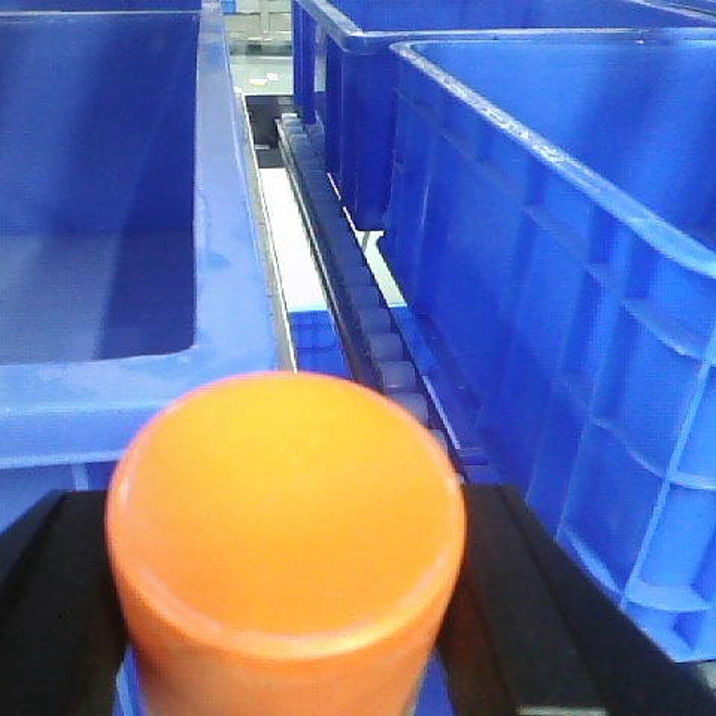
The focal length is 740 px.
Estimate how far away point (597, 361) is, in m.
0.270
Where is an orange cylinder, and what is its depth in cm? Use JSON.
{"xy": [287, 501], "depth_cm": 9.1}
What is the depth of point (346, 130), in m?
0.596
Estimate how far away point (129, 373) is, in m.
0.150
